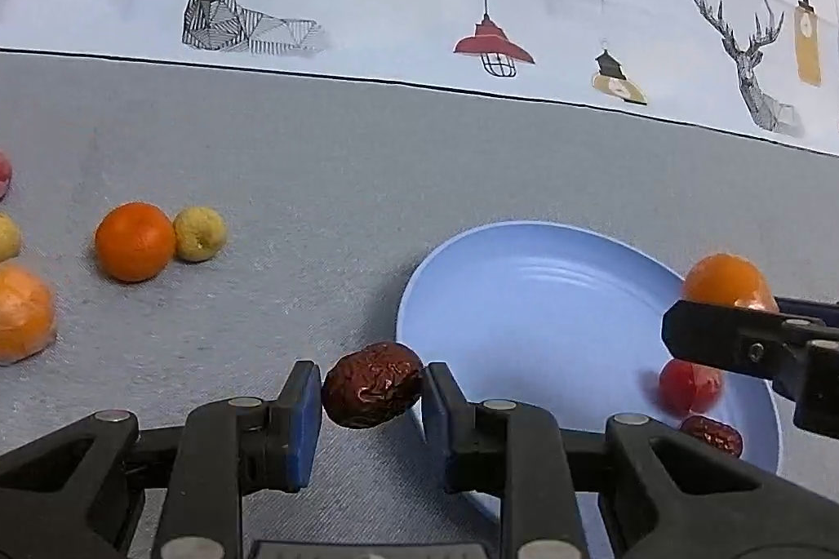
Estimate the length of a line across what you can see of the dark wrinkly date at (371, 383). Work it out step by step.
Actual size ≈ 1.9 cm
Endpoints: (357, 351), (388, 421)
Apparent size = sqrt((388 - 357)^2 + (421 - 351)^2) = 77 px
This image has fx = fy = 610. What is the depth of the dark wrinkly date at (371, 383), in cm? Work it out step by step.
Depth = focal length * actual size / apparent size = 610 * 1.9 / 77 = 15.1 cm
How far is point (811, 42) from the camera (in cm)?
67.4
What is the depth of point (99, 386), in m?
0.219
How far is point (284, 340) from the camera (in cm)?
26.1
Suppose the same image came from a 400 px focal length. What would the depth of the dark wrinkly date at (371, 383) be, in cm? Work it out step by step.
Depth = focal length * actual size / apparent size = 400 * 1.9 / 77 = 9.9 cm
